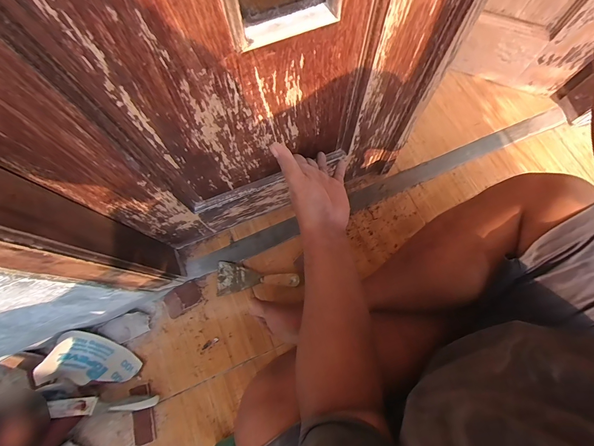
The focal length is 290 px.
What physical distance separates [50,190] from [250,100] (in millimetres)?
234

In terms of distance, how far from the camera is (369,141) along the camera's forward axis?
50.7 centimetres

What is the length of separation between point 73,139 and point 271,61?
201 mm

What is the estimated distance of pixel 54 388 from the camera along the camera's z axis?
572 millimetres

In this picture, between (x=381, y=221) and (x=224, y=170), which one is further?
(x=381, y=221)

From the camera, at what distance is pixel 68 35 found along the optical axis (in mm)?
198

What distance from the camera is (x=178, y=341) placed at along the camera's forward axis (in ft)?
1.853

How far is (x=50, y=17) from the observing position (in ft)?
0.610

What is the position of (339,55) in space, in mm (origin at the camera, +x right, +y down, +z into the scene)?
(45, -179, 310)

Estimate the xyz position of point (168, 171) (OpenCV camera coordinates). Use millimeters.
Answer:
(-175, -69, 391)

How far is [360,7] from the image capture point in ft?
0.880

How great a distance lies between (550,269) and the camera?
38.4 centimetres

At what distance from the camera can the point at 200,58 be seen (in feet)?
0.831

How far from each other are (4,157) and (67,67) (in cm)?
10.6

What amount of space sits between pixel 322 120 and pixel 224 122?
0.141 m

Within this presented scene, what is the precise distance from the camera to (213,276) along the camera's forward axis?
0.597m

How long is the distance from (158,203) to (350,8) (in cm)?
34.2

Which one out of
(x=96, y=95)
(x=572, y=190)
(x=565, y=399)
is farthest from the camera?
(x=572, y=190)

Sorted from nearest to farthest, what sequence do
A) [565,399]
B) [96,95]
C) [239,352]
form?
[565,399], [96,95], [239,352]

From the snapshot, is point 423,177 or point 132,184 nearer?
point 132,184

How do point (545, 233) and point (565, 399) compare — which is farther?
point (545, 233)

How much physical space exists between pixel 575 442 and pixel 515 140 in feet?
2.279

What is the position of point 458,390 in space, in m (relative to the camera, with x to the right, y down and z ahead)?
(0.154, 0.160, 0.275)
